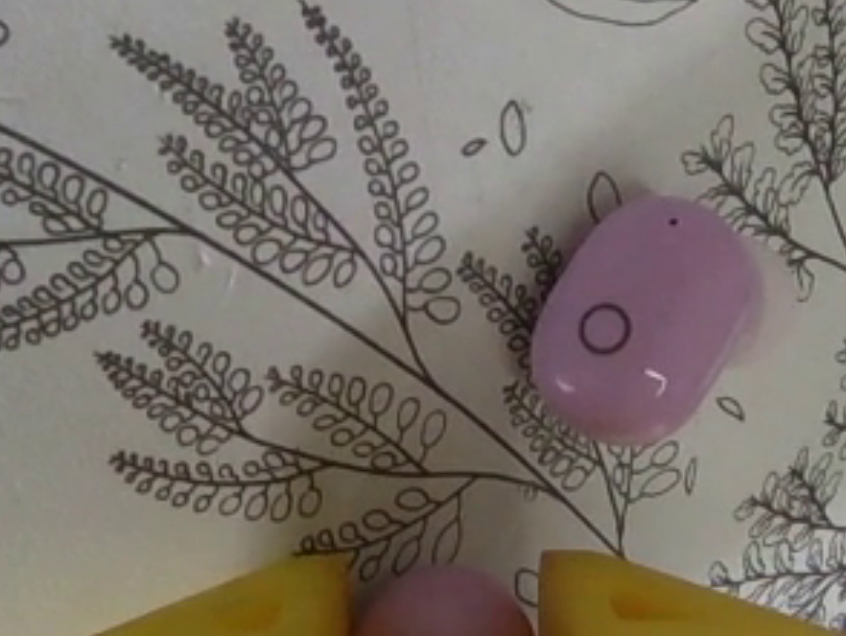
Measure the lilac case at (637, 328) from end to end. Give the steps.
True size: about 2.1 cm
Opposite edges: (571, 422), (718, 216)
Apparent size = sqrt((718 - 571)^2 + (422 - 216)^2) = 253 px
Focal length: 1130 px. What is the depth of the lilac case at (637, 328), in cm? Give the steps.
Depth = focal length * true size / apparent size = 1130 * 2.1 / 253 = 9.4 cm
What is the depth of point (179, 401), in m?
0.083
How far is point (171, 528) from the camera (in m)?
0.085
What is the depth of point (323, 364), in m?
0.089
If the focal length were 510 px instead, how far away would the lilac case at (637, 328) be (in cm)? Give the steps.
Depth = focal length * true size / apparent size = 510 * 2.1 / 253 = 4.2 cm
